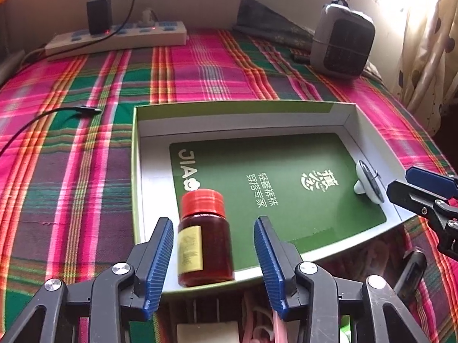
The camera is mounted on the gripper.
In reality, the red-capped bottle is three centimetres wide.
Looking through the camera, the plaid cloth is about fifteen centimetres away.
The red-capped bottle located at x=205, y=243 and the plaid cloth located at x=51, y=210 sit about thirteen centimetres from each other.
